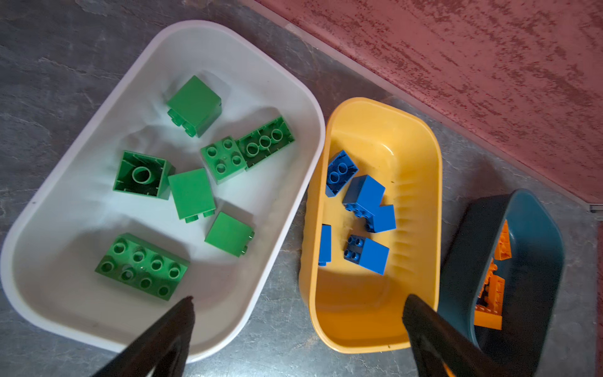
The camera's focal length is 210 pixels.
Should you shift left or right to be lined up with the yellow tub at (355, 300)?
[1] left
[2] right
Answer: [2]
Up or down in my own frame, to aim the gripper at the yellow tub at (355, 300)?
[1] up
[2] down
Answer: [2]
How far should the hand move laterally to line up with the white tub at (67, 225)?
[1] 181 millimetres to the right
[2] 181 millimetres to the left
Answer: [2]
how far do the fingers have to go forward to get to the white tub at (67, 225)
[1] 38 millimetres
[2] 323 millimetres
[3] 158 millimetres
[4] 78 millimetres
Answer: [4]
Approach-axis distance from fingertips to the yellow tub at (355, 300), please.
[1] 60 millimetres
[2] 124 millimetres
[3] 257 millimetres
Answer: [2]
